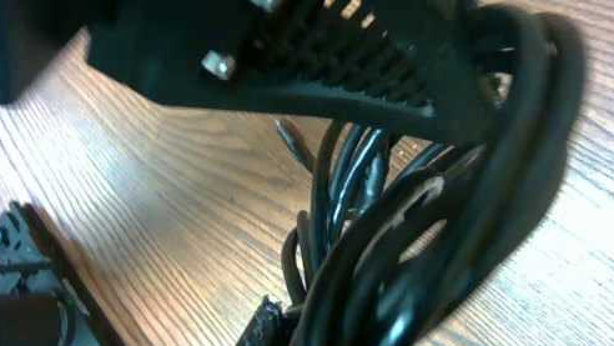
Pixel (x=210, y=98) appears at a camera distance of 0.09 m.
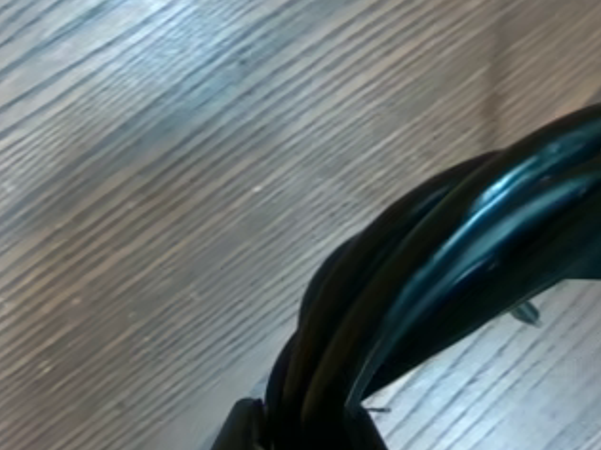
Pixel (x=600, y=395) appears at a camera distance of 0.25 m.
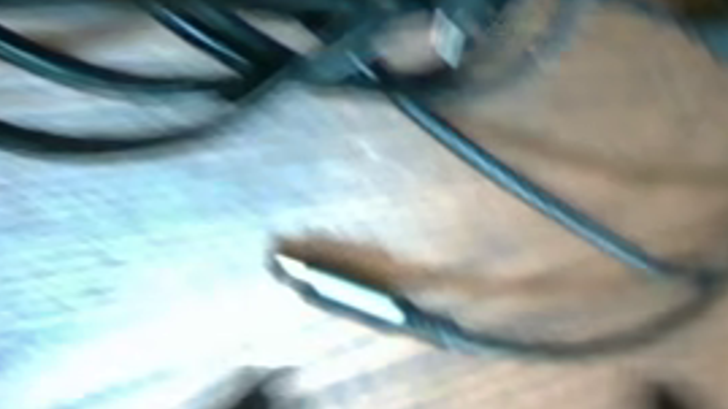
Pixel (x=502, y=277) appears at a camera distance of 0.22 m.
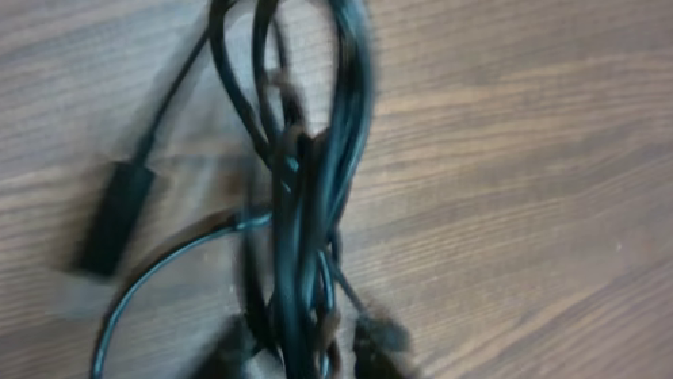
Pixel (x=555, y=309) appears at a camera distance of 0.32 m.
